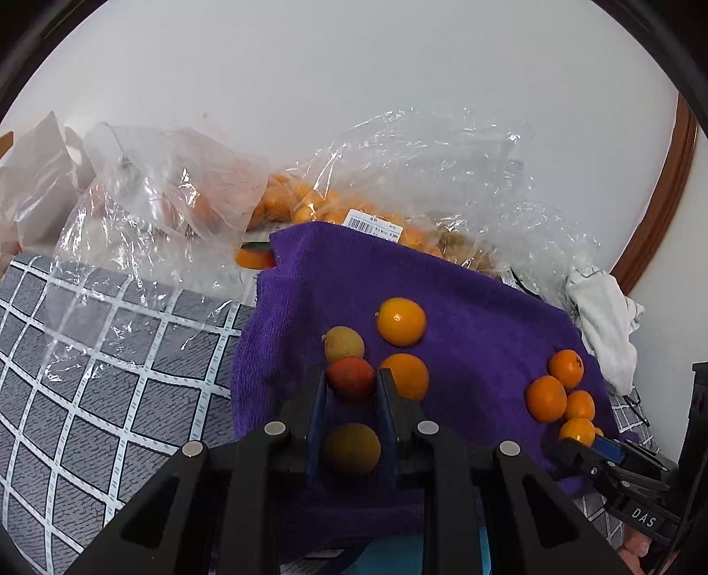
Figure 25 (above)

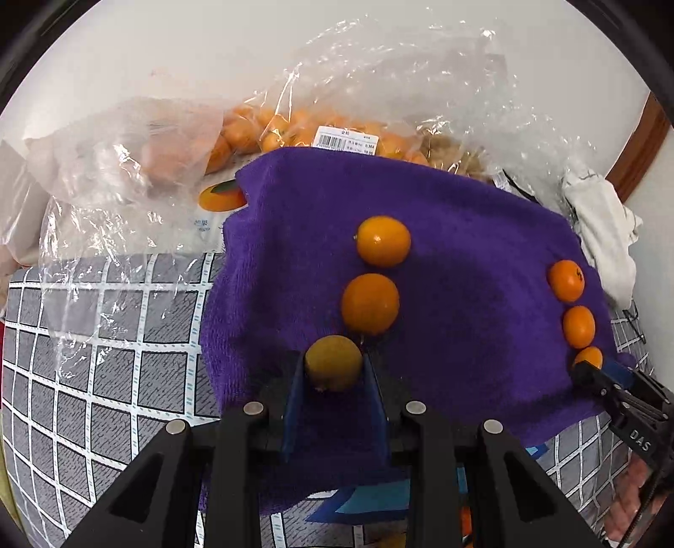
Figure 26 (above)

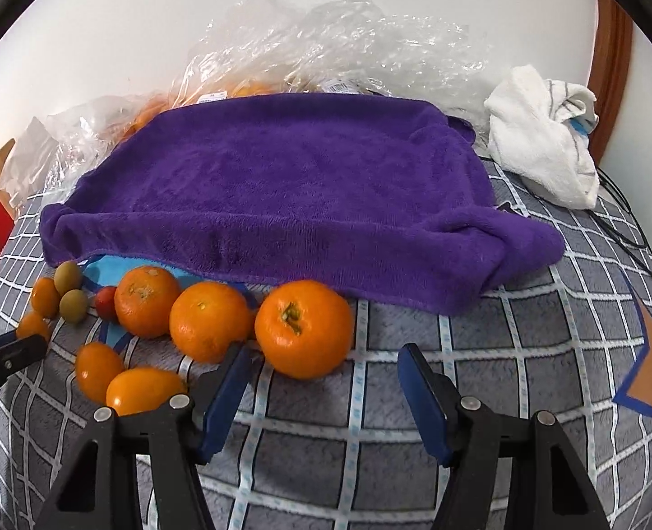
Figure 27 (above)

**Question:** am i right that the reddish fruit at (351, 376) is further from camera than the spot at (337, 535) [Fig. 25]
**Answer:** Yes.

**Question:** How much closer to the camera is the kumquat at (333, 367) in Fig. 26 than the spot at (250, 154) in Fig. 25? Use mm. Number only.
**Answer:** 185

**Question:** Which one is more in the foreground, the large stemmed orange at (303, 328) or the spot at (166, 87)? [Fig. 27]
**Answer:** large stemmed orange at (303, 328)

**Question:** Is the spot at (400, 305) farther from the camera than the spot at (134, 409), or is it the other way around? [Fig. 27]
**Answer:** spot at (400, 305)

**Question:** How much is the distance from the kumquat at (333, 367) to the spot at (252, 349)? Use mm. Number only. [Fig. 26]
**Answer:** 36

